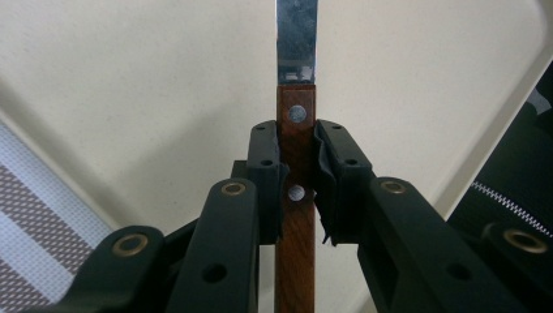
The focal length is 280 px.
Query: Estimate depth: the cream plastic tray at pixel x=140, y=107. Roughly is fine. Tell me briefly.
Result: Estimated at 13 cm.
